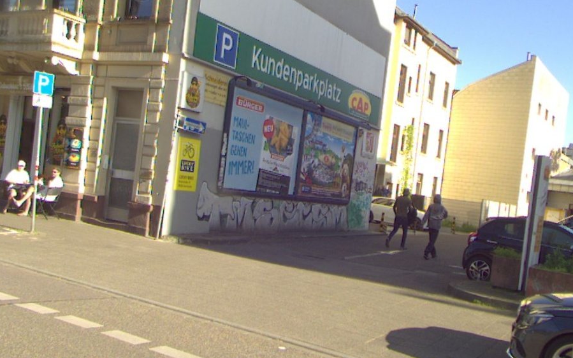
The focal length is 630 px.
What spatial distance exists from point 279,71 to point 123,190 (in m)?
5.56

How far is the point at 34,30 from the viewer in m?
15.7

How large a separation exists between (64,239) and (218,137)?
474 cm

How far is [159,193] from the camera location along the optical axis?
14667 mm

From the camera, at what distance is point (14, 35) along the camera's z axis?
16005mm

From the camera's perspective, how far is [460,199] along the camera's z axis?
46.7m

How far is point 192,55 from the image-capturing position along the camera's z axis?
14.8 m

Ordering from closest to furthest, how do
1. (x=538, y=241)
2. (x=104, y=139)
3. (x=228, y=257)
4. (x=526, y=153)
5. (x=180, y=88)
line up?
(x=538, y=241) → (x=228, y=257) → (x=180, y=88) → (x=104, y=139) → (x=526, y=153)

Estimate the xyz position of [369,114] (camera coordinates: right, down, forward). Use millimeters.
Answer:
(3130, -2285, 23556)

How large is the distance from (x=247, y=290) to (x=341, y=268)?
14.0 feet

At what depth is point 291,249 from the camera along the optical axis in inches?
644

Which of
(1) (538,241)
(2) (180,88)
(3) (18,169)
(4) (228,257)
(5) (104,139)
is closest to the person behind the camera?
(1) (538,241)

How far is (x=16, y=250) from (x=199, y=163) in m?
5.28

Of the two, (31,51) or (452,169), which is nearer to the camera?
(31,51)

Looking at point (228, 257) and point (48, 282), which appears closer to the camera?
point (48, 282)

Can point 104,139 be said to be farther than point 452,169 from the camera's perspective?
No

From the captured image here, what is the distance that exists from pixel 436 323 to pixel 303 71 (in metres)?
11.6

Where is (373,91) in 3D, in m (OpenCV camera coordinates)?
(3.24, -3.13, 23.55)

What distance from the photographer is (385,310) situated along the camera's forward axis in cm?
937

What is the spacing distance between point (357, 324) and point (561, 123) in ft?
170

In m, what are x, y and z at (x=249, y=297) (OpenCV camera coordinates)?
(-0.55, 1.70, 9.29)

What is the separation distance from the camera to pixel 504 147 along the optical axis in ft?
148

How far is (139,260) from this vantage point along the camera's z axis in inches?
452
